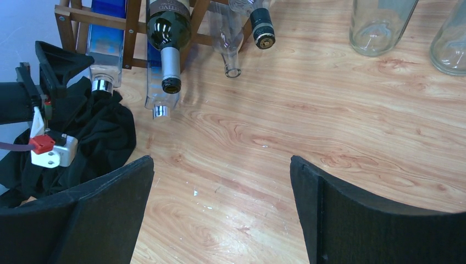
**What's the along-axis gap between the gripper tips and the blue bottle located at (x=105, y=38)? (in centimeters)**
It's 33.3 centimeters.

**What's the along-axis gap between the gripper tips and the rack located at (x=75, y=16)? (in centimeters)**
It's 31.3 centimeters.

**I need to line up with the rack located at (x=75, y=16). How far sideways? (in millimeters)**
Around 254 millimeters to the left.

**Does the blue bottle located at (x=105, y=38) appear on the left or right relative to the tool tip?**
That's left.

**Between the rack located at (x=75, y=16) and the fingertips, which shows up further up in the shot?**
In the shot, the rack located at (x=75, y=16) appears further up.

